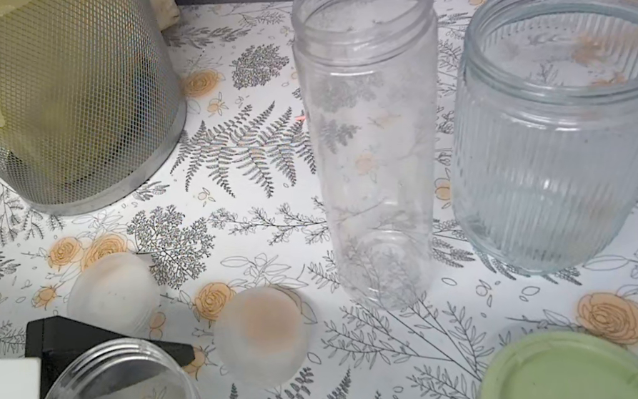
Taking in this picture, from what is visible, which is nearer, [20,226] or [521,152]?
[521,152]

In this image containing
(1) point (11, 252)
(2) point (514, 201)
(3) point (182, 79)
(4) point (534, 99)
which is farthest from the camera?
(3) point (182, 79)

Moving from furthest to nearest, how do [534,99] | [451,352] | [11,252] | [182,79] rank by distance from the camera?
[182,79] → [11,252] → [451,352] → [534,99]

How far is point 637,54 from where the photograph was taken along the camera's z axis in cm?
23.4

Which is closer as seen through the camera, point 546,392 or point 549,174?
point 549,174

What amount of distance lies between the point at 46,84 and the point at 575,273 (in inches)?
13.20

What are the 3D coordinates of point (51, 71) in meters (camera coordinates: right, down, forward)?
(-0.175, -0.079, 0.282)

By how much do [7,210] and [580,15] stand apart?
1.459 feet

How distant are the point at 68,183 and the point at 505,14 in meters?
0.31

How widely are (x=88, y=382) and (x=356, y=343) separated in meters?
0.17

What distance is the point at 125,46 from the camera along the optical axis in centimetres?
33.2

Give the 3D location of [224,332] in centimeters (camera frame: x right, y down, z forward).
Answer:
(-6.2, 8.0, 30.9)

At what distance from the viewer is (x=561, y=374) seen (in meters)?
0.28

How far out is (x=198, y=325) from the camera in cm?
31.7

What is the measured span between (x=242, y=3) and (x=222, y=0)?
0.122 feet

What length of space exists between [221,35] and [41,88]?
0.26m

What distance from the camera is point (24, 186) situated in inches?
14.30

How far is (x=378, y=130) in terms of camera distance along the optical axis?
21.6 centimetres

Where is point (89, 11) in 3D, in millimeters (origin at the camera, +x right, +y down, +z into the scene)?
(-151, -117, 288)

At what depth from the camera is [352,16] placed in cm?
20.8

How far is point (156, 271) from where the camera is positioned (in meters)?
0.35

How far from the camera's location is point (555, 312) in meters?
0.31

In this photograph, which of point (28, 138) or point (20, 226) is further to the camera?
point (20, 226)
